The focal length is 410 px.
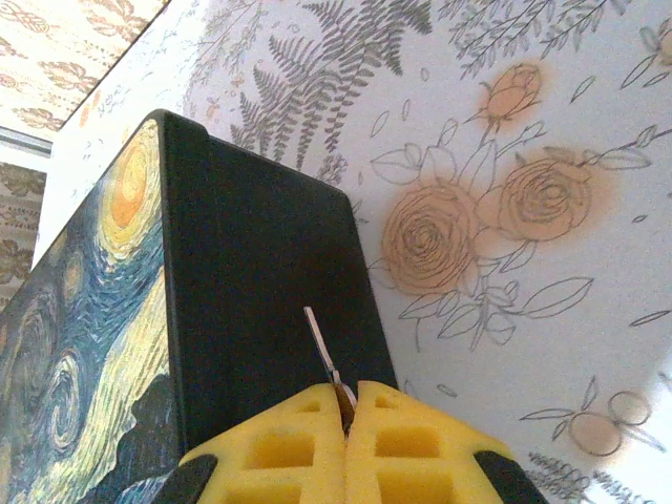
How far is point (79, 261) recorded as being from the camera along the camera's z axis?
0.514ft

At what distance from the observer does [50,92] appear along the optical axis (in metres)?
0.51

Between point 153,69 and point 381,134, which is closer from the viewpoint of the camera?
point 381,134

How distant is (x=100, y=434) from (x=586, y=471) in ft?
0.45

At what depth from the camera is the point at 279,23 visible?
0.802ft

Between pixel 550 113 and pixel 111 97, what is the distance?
47.5 centimetres

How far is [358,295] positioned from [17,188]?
0.74m

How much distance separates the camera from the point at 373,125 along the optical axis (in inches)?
7.08

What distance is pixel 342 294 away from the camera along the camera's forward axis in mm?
148

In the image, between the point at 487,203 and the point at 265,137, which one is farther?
the point at 265,137

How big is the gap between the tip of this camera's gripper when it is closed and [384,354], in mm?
61

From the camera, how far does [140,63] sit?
1.342ft

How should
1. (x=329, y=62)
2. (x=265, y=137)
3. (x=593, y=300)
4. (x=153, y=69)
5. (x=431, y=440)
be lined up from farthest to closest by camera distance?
(x=153, y=69) → (x=265, y=137) → (x=329, y=62) → (x=593, y=300) → (x=431, y=440)

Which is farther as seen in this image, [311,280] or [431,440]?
[311,280]

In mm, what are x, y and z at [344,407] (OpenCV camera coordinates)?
(1, 31, 81)

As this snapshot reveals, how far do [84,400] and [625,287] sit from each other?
0.17 metres

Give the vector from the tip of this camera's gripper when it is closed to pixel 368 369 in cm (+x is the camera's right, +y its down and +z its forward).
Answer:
(0.9, 0.5, 4.7)

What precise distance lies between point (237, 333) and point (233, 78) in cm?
21.7

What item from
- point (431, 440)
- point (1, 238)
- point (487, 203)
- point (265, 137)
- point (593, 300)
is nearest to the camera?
point (431, 440)

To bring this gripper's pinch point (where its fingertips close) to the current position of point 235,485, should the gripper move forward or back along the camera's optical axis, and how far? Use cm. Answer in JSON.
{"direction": "back", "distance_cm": 3.6}

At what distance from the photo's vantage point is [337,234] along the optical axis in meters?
0.16

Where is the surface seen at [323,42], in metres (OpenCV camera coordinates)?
(-0.008, -0.109, 0.213)

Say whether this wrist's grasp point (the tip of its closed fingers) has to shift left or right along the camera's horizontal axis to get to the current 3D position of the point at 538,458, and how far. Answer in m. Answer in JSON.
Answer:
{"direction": "right", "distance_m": 0.055}

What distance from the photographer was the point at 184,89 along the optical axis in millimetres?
324

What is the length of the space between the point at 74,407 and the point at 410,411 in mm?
122

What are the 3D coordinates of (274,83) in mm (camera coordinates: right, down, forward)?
(-37, -98, 237)

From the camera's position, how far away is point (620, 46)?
11.9 cm
